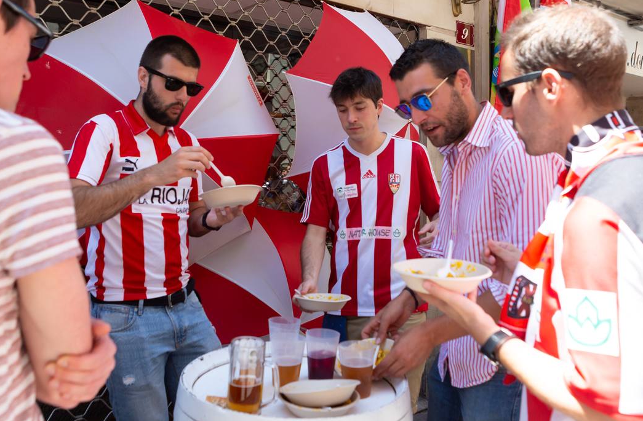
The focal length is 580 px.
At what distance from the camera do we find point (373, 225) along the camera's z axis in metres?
3.33

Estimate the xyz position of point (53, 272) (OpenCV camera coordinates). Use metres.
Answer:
(-0.44, 0.10, 0.95)

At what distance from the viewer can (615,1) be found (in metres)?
8.67

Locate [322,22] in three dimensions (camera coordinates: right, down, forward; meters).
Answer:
(0.01, -1.20, 3.65)

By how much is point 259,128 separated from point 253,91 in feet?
0.88

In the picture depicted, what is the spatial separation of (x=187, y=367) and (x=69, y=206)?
43.2 inches

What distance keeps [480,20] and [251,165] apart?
3.59m

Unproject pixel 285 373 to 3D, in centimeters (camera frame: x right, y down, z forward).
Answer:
(-11, 51, 183)

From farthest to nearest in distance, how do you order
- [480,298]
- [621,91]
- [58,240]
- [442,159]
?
1. [442,159]
2. [480,298]
3. [621,91]
4. [58,240]

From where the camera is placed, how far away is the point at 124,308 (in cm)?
266

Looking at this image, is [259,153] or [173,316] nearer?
[173,316]

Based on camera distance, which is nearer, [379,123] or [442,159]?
[379,123]

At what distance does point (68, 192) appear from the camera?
0.98 m

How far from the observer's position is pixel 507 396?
2.11m

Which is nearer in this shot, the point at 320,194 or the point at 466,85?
the point at 466,85

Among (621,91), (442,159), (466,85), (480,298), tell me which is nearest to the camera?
(621,91)

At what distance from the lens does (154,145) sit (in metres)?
2.83

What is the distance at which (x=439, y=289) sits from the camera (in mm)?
1483

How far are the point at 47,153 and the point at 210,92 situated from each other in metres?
2.25

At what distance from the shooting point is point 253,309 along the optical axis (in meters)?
3.28

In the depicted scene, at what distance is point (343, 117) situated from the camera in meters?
3.34

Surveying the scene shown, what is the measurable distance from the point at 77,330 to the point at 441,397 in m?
1.88

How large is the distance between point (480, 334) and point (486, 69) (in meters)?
4.86
